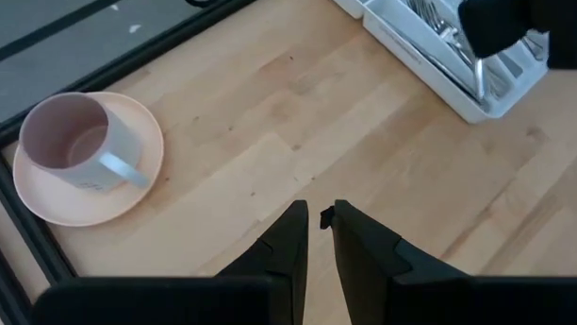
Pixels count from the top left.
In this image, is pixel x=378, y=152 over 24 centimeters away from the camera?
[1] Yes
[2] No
1
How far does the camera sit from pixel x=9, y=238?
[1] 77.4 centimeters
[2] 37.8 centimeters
2
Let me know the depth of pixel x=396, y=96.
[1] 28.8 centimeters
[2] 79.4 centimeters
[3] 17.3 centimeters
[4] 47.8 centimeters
4
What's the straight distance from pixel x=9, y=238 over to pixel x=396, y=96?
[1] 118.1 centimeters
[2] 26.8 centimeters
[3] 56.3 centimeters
3
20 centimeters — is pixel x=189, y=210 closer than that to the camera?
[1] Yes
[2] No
2
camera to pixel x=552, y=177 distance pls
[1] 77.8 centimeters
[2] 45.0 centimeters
2
